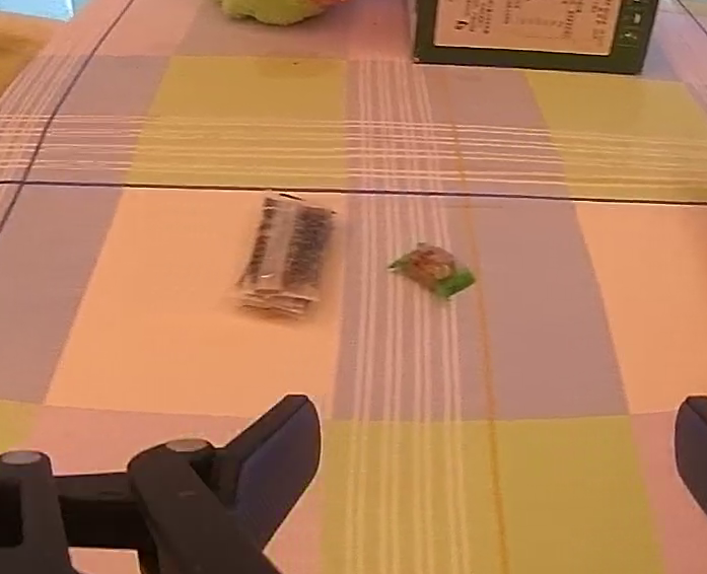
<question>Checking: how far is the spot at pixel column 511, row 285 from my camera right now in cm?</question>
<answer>42.4 cm</answer>
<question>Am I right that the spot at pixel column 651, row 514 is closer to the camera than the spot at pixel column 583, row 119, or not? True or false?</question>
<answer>true</answer>
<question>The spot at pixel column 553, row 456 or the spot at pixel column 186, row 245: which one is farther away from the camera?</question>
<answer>the spot at pixel column 186, row 245</answer>
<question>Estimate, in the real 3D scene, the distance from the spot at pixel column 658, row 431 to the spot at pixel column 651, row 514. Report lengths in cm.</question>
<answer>4.9 cm</answer>
